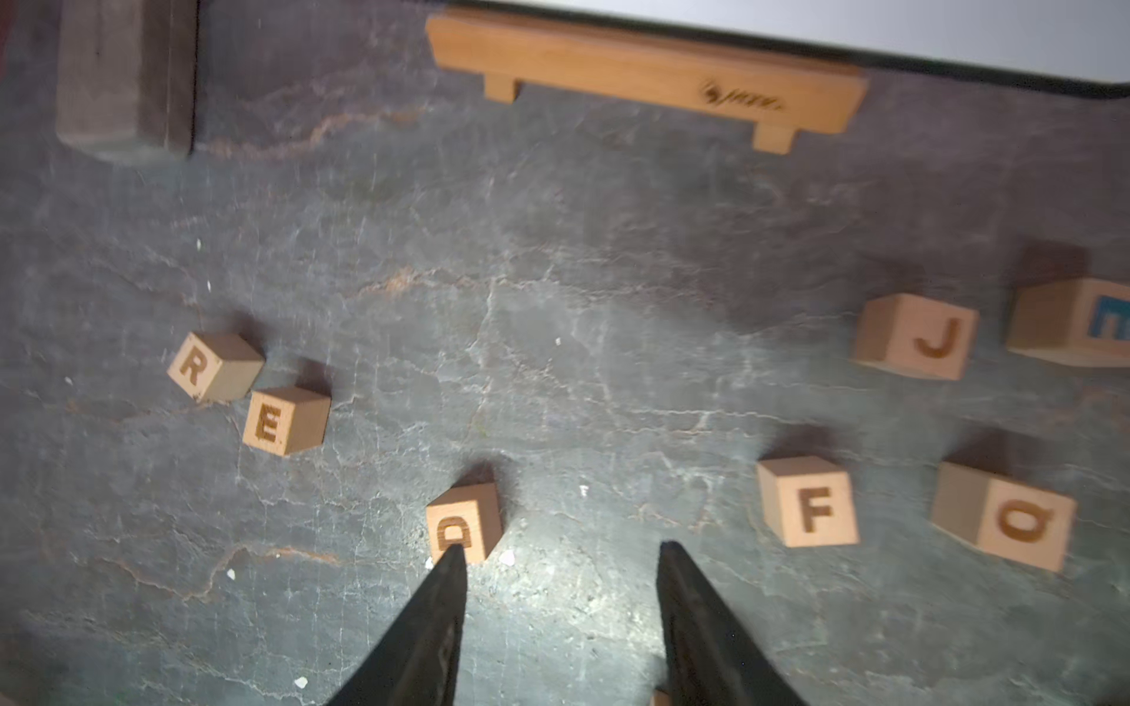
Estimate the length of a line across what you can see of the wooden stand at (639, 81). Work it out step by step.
Real span ≈ 18.9 cm
Edges: (432, 49), (851, 115)
Span in pixels = √((851 - 432)² + (115 - 49)²) = 424 px
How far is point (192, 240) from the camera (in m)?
0.277
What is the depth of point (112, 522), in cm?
28.1
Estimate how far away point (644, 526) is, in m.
0.218
